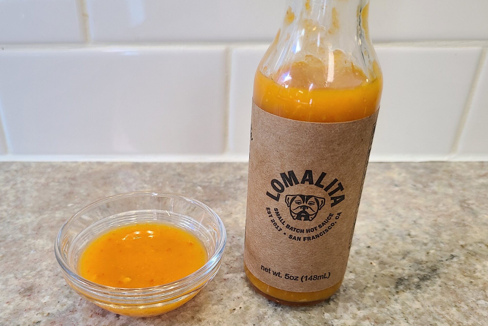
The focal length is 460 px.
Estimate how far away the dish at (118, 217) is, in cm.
20.5
